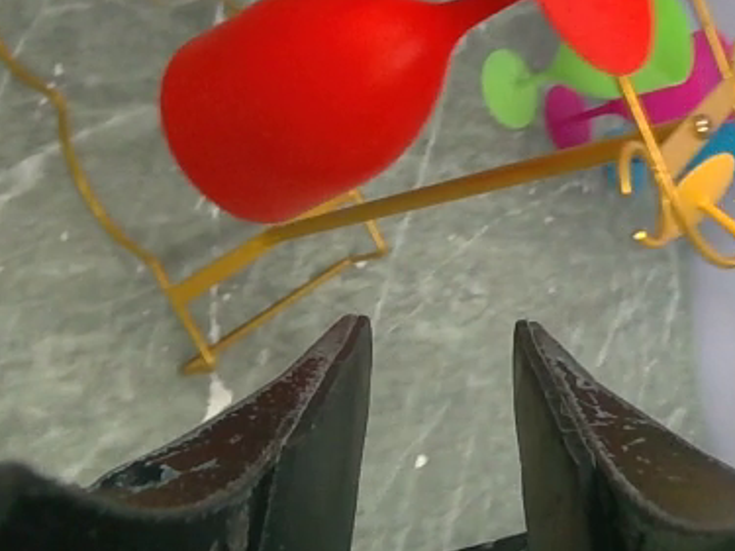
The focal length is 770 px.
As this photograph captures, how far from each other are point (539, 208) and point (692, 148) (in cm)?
45.5

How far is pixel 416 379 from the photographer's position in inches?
23.58

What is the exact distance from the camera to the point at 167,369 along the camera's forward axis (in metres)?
0.48

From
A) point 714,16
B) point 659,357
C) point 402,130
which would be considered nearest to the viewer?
point 402,130

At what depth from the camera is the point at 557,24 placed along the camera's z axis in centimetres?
19.3

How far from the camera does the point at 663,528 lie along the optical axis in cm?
5.3

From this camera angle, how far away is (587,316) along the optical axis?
738mm

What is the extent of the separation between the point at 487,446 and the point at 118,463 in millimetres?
302

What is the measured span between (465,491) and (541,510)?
1.756 feet

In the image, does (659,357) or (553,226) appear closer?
(553,226)

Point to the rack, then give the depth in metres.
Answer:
(410,199), 0.378 metres

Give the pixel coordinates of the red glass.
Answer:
[312, 97]

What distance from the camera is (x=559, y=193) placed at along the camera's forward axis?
0.73m

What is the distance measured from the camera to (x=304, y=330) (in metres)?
0.54

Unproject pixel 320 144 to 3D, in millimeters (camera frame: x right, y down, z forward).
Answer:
(-16, -46, 269)

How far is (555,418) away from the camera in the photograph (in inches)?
3.76

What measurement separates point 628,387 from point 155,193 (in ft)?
1.69

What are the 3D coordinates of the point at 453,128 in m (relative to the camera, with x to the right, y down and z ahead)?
(0.074, -0.126, 0.649)

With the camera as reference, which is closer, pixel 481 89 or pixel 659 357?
pixel 481 89
